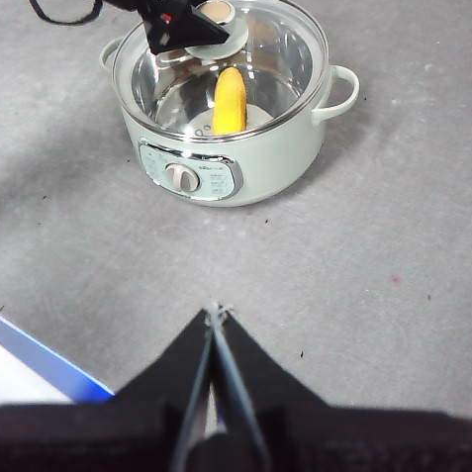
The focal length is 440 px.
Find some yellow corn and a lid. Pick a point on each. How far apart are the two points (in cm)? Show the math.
Yellow corn: at (231, 98), depth ≈ 54.9 cm
Lid: at (281, 51), depth ≈ 53.8 cm
Offset in the image plane ≈ 7.9 cm
Depth offset = 54.9 - 53.8 = 1.1 cm
Straight-line distance = √(offset in the image plane² + depth offset²) = √(7.9² + 1.1²) = 8.0 cm
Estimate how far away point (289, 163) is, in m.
0.49
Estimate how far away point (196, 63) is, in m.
0.57
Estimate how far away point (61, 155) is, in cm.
63.0
